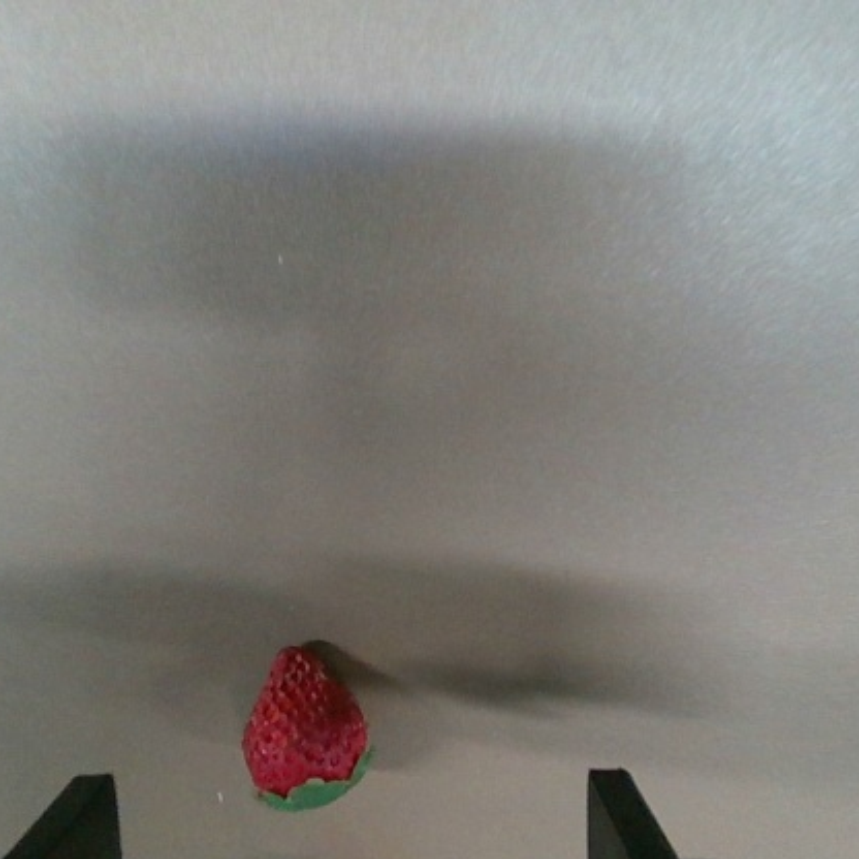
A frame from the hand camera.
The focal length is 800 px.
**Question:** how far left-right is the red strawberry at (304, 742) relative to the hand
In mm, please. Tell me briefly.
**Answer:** Close to 13 millimeters to the left.

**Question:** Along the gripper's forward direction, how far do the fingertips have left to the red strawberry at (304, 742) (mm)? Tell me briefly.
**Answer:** About 22 millimeters, forward only.

